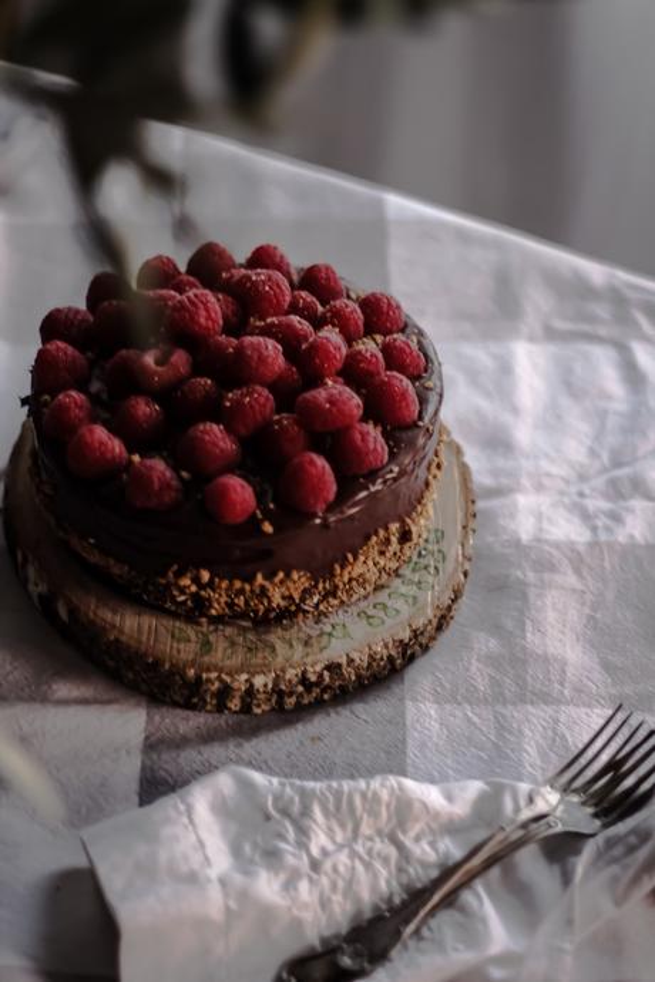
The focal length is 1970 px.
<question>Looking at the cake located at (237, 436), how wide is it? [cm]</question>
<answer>I'd estimate 15.5 cm.</answer>
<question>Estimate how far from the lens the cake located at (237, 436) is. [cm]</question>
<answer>The camera is 72.2 cm from the cake located at (237, 436).</answer>
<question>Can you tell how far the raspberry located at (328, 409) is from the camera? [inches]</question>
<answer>I'd say 28.2 in.</answer>
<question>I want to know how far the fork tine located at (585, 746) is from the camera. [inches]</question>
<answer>About 28.9 in.</answer>
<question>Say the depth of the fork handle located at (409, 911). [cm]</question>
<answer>Depth: 67.7 cm.</answer>
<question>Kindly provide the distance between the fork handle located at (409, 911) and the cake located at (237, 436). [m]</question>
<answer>Straight line: 0.182 m.</answer>
